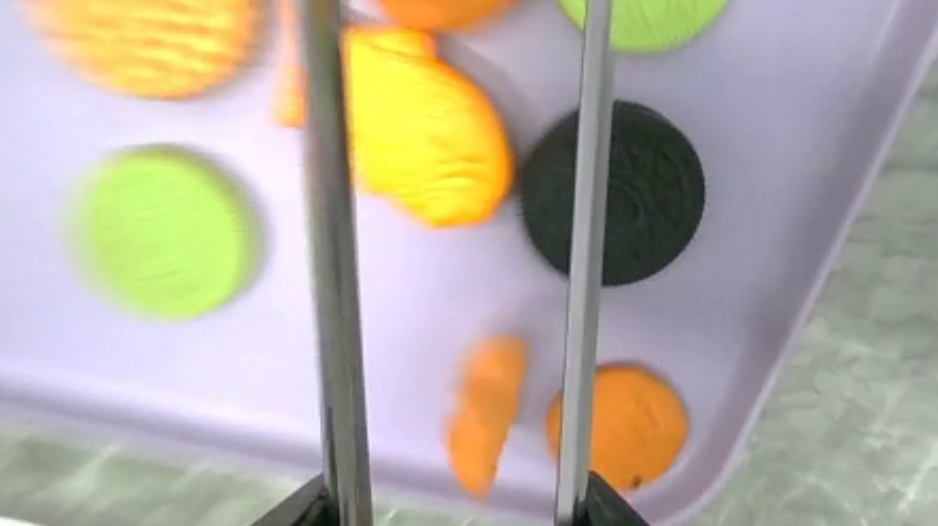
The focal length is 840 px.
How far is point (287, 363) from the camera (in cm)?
23.9
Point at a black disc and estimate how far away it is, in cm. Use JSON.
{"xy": [654, 194], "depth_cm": 20.5}
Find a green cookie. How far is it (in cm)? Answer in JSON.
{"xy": [164, 225], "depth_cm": 21.3}
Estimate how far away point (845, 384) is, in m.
0.252
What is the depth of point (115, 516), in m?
0.270
